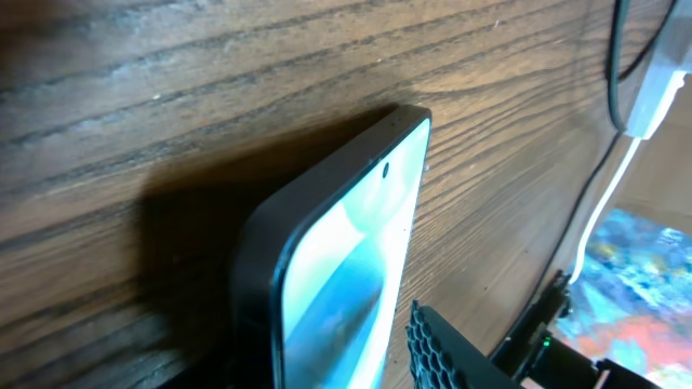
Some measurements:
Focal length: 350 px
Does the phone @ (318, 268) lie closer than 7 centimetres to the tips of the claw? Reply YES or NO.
YES.

